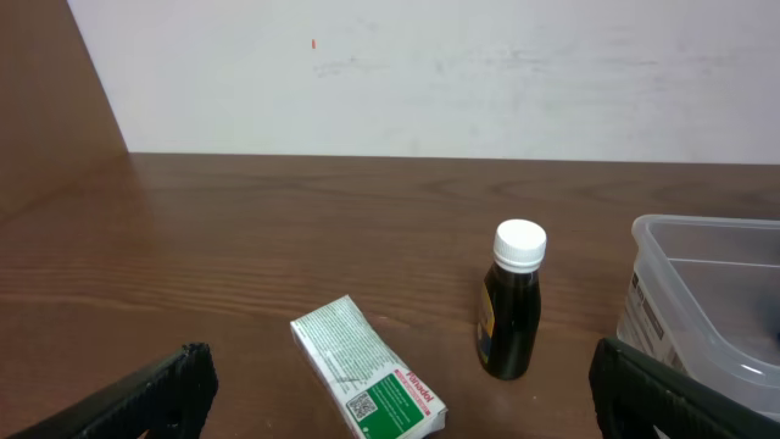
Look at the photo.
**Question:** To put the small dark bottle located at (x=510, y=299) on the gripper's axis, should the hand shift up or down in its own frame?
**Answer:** Down.

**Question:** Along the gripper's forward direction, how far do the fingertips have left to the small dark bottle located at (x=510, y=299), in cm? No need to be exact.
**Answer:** 13 cm.

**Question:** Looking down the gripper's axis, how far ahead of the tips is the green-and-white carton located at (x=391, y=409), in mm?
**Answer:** 86 mm.

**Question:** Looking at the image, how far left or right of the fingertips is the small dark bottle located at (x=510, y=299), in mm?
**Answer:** 72 mm to the right.

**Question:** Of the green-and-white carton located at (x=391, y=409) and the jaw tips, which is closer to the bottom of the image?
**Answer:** The green-and-white carton located at (x=391, y=409).

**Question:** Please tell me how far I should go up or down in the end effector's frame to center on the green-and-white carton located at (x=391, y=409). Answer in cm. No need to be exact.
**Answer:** 13 cm down.

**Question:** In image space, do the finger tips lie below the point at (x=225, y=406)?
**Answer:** No.

